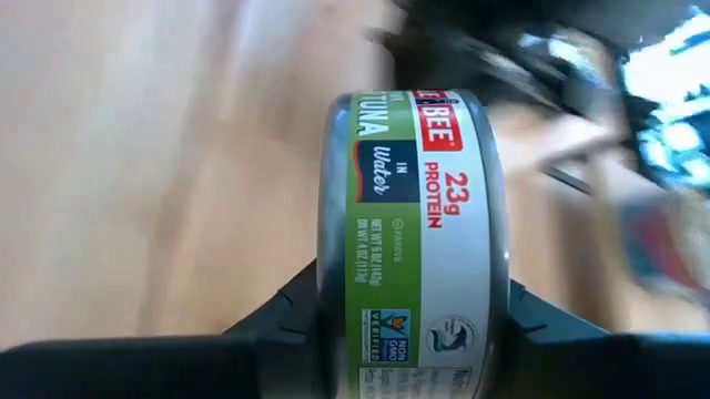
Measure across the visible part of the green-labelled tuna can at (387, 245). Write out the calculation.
Real size ≈ 3.4 cm
Endpoints: (319, 247), (506, 242)
Size in the image = √((506 - 319)² + (247 - 242)²) = 187 px
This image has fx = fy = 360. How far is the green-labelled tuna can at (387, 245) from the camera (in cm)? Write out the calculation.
Depth = focal length · real size / size in the image = 360 · 3.4 / 187 = 6.5 cm
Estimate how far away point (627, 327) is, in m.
0.262
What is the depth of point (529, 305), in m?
0.069
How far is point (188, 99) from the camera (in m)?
0.167
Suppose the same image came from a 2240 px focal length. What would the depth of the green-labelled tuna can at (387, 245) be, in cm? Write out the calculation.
Depth = focal length · real size / size in the image = 2240 · 3.4 / 187 = 40.7 cm
